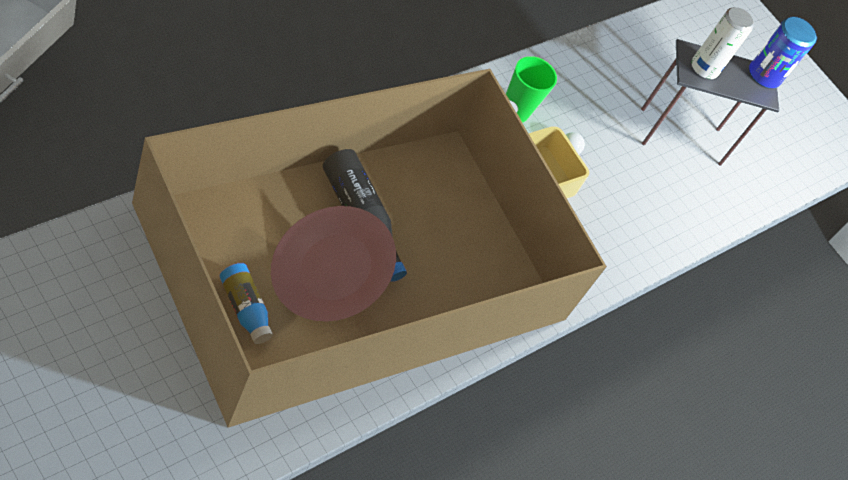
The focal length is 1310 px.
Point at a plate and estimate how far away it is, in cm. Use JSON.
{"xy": [333, 263], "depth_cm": 203.1}
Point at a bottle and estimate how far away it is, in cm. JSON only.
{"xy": [246, 302], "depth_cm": 193.7}
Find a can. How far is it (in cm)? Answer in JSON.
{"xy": [782, 52], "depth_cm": 224.9}
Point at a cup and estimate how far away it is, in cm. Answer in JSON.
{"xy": [530, 85], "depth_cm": 234.9}
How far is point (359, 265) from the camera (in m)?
2.020
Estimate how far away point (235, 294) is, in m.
1.946
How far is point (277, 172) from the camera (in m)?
2.135
